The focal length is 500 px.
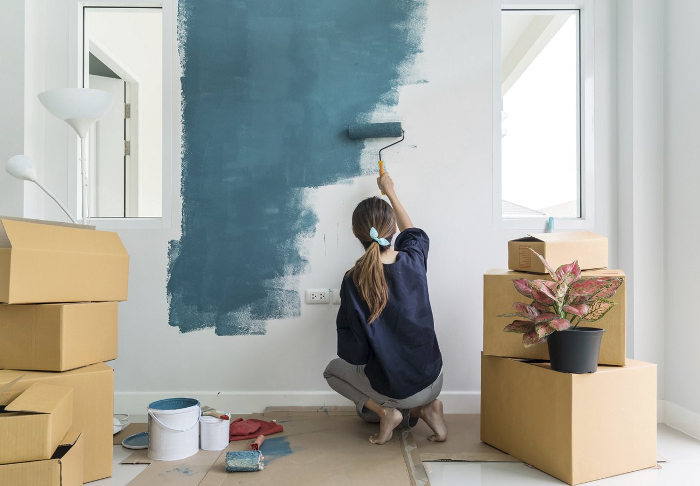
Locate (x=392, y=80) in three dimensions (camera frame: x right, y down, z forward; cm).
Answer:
(22, -85, 261)

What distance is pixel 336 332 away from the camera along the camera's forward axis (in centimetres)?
257

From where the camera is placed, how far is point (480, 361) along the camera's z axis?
2596 millimetres

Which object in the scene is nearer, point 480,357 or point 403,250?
point 403,250

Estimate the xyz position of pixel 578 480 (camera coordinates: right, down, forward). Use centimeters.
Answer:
(80, 83, 175)

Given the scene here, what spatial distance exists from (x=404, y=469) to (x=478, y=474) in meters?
0.27

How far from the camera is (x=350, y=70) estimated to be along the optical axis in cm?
261

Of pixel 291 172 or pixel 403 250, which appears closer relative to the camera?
pixel 403 250

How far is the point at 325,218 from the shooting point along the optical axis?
8.57 feet

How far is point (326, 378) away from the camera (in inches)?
92.0

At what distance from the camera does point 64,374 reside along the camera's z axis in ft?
5.67

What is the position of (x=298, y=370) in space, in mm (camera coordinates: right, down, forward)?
(-270, 665, 2613)

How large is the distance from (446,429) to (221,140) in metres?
1.79

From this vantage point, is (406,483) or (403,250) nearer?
(406,483)

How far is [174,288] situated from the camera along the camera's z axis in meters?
2.61

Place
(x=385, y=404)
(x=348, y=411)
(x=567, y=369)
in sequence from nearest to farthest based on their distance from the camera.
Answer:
1. (x=567, y=369)
2. (x=385, y=404)
3. (x=348, y=411)

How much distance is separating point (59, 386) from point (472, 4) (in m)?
2.54

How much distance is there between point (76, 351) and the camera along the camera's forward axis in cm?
178

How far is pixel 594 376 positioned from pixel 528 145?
1418 millimetres

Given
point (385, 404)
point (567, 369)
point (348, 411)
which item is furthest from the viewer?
point (348, 411)

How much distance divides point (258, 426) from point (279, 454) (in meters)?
0.29

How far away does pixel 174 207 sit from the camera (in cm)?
261

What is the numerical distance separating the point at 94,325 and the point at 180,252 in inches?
31.0
